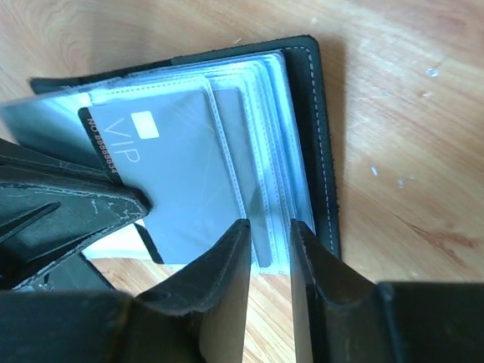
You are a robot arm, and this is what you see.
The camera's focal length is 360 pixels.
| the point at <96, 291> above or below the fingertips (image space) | Below |
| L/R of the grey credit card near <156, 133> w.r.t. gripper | Left |
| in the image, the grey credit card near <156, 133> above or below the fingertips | Above |
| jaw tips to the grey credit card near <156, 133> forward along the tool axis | 2.4cm |
